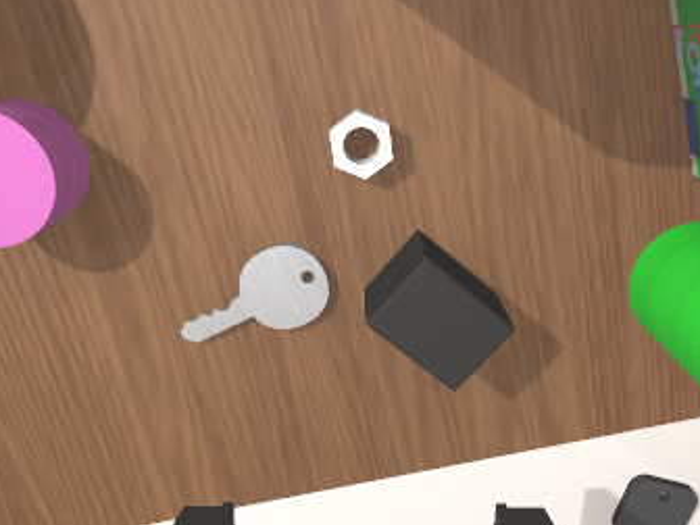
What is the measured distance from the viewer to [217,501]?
9.13 inches

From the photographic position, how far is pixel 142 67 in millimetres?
188

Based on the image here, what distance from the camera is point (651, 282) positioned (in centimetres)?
19.1

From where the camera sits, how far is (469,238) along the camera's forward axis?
202mm

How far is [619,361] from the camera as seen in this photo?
215 millimetres

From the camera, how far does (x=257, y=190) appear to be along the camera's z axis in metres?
0.198

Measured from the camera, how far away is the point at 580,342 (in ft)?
0.697
